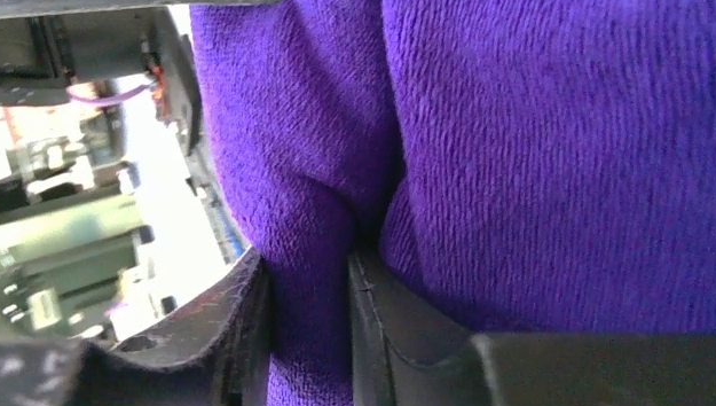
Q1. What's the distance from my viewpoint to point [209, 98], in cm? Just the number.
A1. 11.9

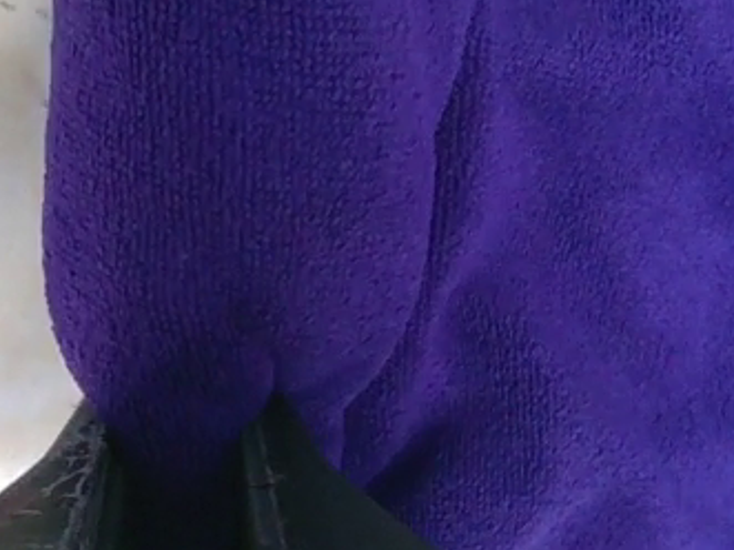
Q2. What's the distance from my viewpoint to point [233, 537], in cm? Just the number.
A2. 12.0

